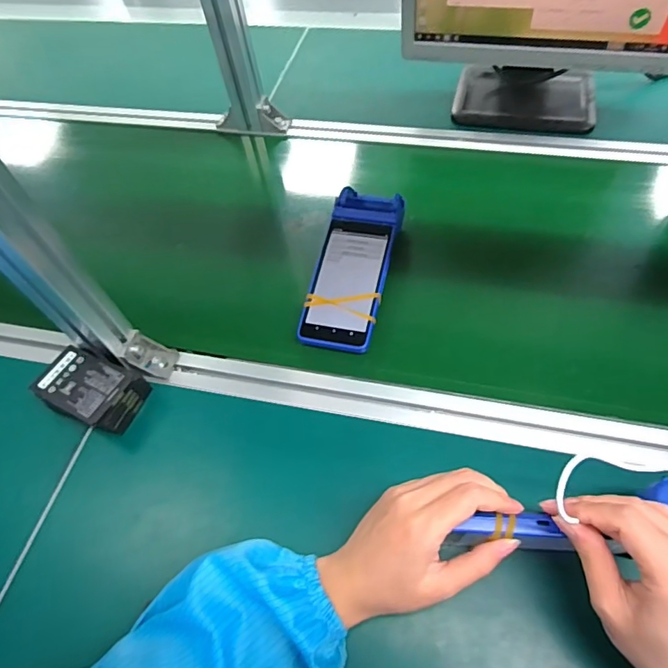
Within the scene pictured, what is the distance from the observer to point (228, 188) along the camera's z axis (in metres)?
0.678

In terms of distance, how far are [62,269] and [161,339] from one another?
0.448 ft

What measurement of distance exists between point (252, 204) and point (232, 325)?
184mm

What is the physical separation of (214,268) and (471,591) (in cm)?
42.9

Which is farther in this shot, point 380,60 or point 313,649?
point 380,60

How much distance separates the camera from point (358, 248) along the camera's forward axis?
1.865ft

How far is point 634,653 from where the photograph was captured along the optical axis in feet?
0.938

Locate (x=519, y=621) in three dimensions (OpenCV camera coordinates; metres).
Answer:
(0.148, 0.229, 0.369)

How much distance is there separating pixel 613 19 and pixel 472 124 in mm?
209

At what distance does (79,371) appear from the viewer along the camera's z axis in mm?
502

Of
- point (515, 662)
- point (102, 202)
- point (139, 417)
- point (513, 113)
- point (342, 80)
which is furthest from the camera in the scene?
point (342, 80)

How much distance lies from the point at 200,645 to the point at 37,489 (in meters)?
0.360

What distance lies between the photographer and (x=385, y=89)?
0.817 metres

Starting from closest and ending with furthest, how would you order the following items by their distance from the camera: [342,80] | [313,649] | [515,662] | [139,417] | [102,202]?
[313,649], [515,662], [139,417], [102,202], [342,80]

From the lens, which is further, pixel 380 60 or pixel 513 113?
pixel 380 60

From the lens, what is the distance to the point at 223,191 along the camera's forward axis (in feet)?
2.195

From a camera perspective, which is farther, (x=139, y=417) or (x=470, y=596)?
(x=139, y=417)

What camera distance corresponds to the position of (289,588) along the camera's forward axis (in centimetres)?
34.3

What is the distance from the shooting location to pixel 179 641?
34.0 centimetres

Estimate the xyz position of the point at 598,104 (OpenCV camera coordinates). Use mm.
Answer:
(407, -350, 741)

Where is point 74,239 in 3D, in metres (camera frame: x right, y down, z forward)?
(-0.264, -0.096, 0.516)

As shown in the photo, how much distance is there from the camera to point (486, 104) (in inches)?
29.70
